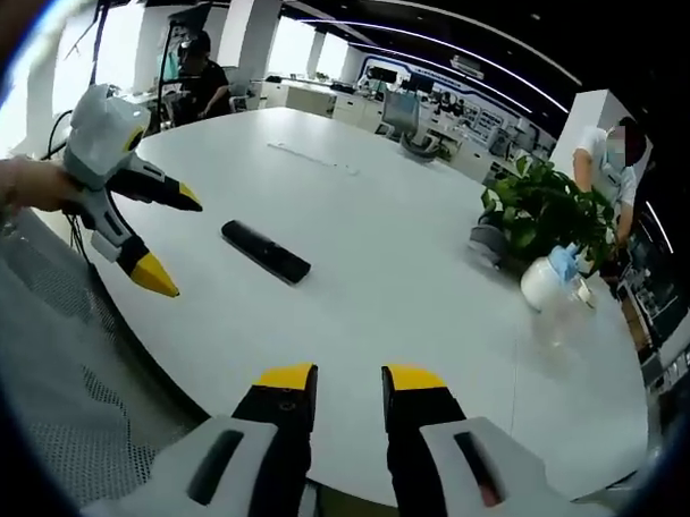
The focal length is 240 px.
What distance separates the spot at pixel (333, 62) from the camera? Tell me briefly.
4327 millimeters, roughly.
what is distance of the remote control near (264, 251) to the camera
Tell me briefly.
It's 321 millimeters away.
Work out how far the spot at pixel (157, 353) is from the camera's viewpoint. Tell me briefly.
The camera is 187 millimeters from the spot at pixel (157, 353).
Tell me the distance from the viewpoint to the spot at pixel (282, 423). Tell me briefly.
It's roughly 64 millimeters from the lens.
